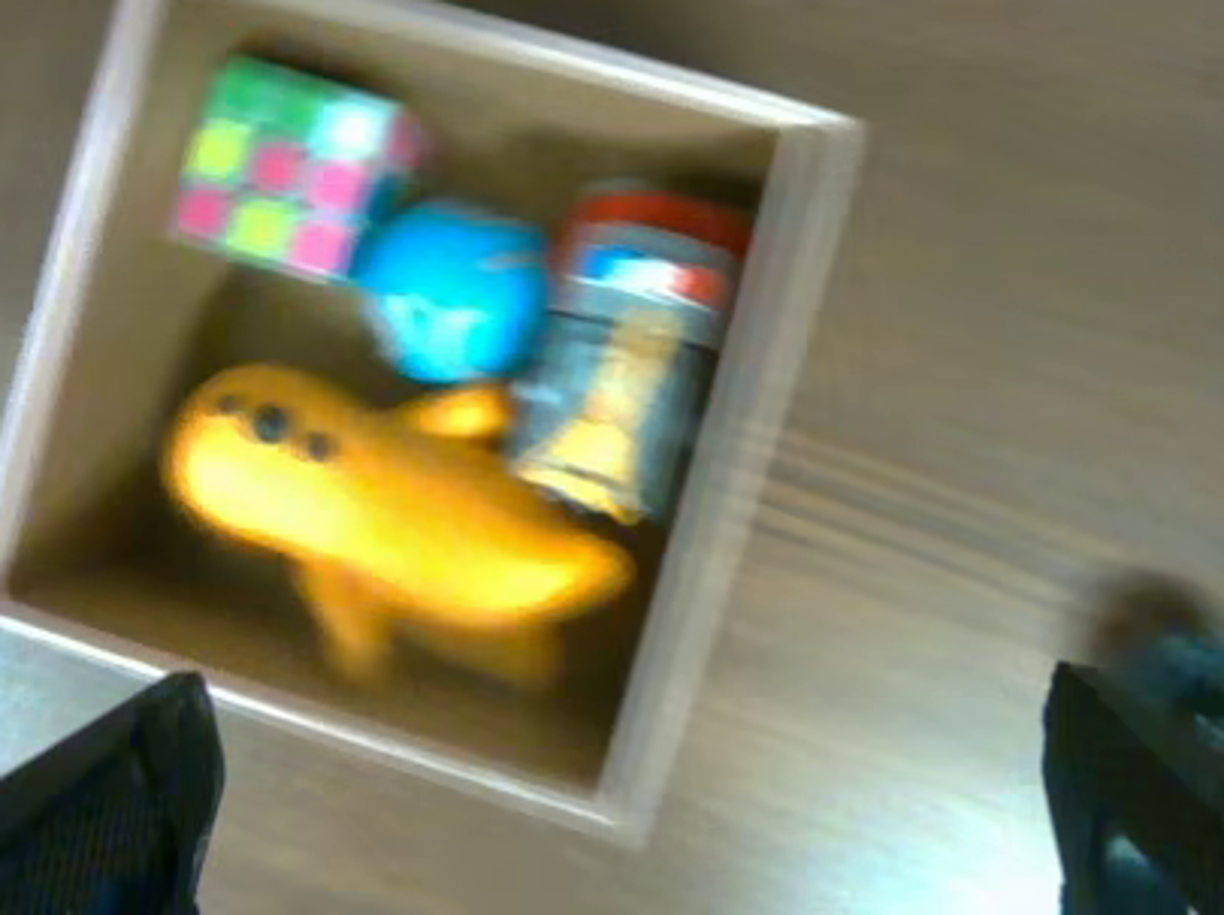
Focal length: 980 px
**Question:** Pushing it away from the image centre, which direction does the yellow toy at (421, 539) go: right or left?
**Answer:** left

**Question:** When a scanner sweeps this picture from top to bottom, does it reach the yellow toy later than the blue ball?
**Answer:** yes

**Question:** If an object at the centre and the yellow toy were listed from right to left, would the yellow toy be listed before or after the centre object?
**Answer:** after

